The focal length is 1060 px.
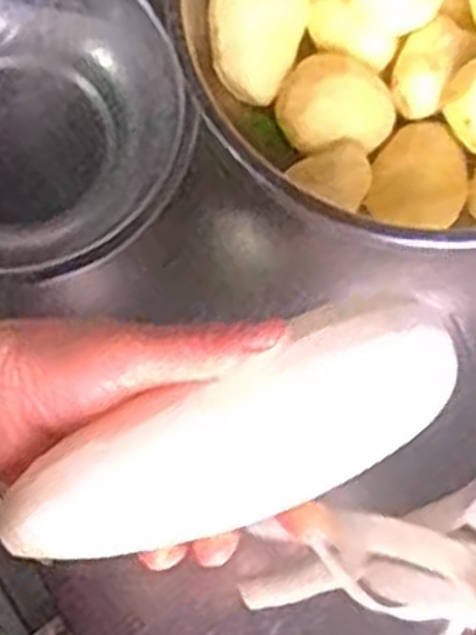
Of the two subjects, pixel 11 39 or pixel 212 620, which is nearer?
pixel 212 620

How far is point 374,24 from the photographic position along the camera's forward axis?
569 mm

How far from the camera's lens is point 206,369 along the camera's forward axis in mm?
362

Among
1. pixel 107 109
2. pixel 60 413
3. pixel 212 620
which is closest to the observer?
pixel 60 413

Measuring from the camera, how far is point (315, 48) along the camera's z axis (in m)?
0.573

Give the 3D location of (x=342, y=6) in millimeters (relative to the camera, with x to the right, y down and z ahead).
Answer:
(54, -160, 571)

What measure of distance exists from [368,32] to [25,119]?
19.1 centimetres

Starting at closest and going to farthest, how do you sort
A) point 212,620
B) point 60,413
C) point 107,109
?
point 60,413, point 212,620, point 107,109

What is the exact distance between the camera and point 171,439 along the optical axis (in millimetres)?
372

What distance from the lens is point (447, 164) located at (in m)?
0.525

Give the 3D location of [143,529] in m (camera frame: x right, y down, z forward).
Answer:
(-0.034, 0.076, 0.375)

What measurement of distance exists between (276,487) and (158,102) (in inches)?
10.02

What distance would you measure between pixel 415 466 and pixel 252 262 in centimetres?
15.3

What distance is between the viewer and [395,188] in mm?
527

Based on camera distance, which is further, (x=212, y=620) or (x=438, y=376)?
(x=212, y=620)

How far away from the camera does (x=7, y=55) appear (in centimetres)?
59.6

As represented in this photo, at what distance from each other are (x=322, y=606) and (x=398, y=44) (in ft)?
0.948

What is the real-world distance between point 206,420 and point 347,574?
0.175 meters

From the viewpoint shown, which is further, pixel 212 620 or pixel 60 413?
pixel 212 620

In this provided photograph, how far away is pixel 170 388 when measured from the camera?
366 millimetres

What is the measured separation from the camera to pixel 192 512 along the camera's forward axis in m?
0.377

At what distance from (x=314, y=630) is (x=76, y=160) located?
0.293 metres

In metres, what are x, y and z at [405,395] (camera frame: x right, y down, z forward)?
(0.061, 0.029, 0.385)
